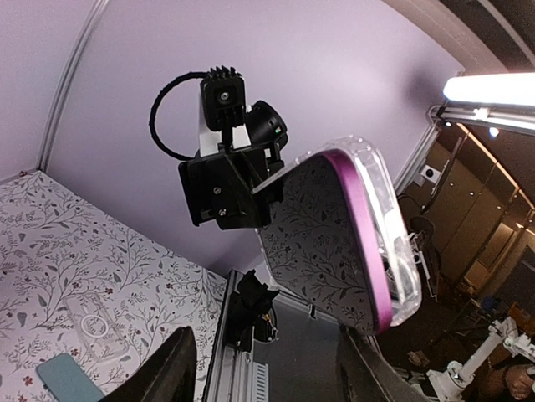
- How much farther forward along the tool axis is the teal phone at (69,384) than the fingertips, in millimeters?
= 85
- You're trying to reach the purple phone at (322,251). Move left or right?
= right
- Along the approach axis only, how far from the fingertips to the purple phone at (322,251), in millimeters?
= 33
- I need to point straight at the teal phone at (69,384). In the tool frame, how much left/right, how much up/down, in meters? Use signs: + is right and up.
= (-0.302, -0.304)
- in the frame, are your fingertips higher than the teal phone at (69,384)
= yes
